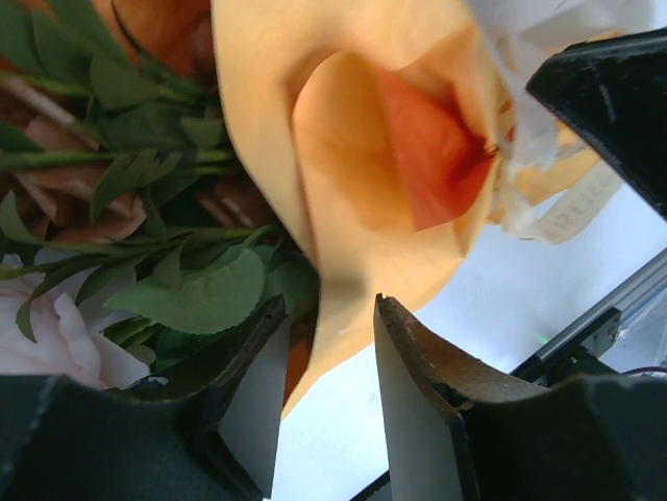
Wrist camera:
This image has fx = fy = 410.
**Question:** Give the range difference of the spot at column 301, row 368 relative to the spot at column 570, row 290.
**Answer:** -0.276 m.

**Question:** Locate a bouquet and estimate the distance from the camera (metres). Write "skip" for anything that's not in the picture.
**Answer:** column 349, row 198, 0.151 m

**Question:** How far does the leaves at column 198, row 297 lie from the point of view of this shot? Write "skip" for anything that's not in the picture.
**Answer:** 0.128 m.

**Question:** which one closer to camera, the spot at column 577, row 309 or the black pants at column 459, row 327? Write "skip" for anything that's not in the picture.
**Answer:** skip

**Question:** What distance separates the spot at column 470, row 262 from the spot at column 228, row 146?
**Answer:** 0.241 m.

